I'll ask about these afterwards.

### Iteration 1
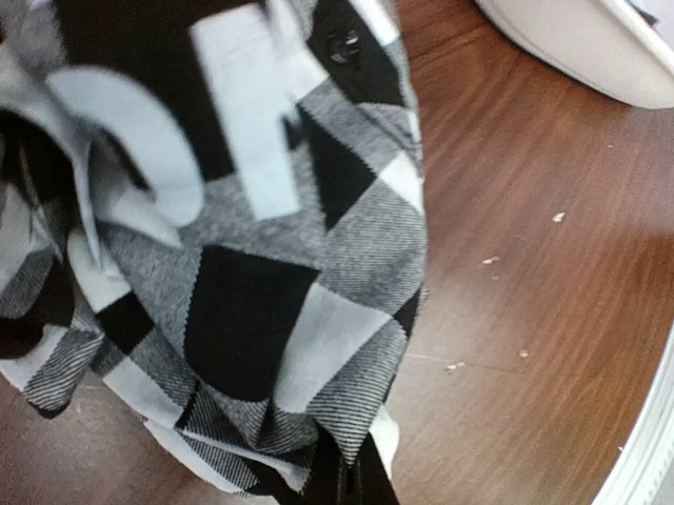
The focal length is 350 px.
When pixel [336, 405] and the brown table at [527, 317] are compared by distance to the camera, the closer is pixel [336, 405].

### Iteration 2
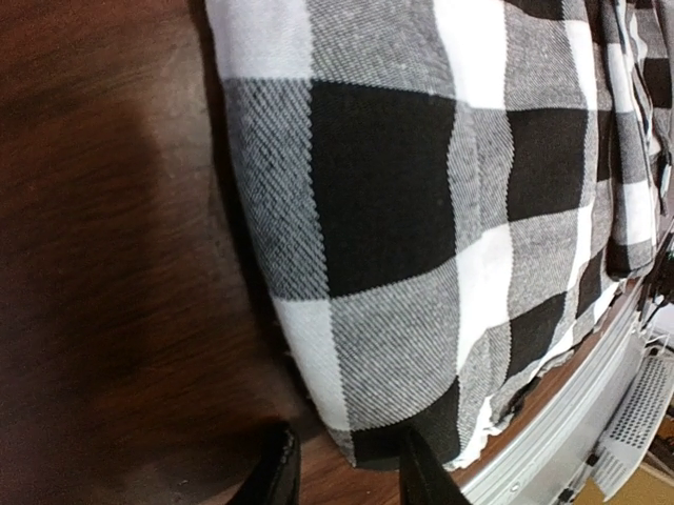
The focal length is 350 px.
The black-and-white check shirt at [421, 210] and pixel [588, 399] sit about 368 mm from each other.

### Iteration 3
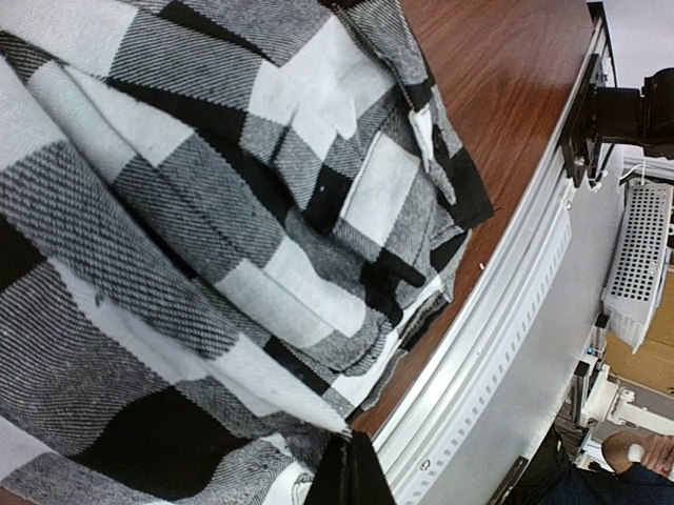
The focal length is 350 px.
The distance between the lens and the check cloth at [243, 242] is 93 mm.

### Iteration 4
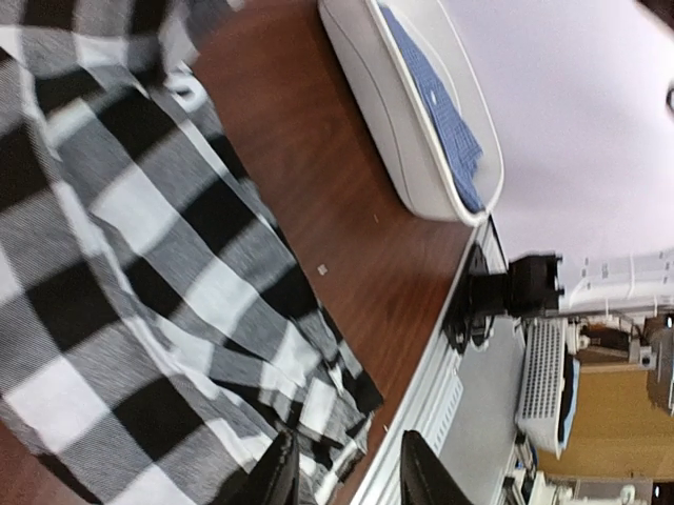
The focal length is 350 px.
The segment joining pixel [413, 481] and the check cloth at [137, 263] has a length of 168 mm.
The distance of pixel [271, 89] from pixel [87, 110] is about 170 mm.

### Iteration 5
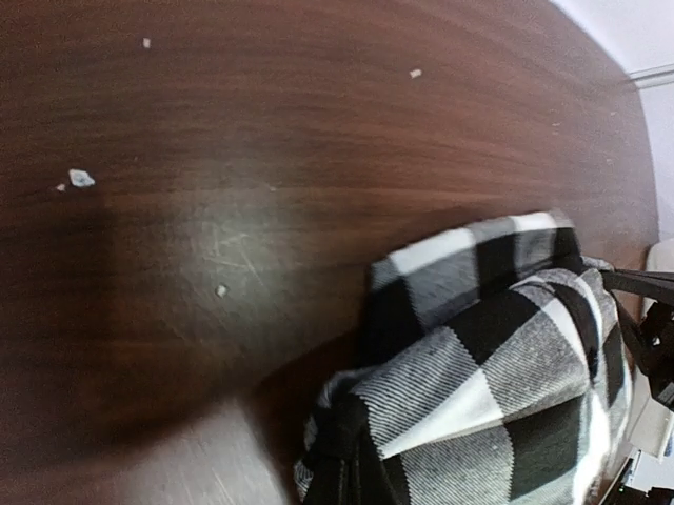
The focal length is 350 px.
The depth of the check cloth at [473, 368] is 109 mm.
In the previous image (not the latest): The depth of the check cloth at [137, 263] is 168 mm.
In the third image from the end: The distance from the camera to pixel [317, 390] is 146 mm.
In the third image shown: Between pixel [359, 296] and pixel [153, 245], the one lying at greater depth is pixel [359, 296].
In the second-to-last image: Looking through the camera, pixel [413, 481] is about 71 mm away.
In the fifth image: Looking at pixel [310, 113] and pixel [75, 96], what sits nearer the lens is pixel [75, 96].
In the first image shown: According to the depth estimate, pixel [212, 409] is 89 mm from the camera.
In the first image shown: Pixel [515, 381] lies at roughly 150 mm from the camera.
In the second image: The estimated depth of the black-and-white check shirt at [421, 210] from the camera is 75 mm.
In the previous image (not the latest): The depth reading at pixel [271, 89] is 279 mm.
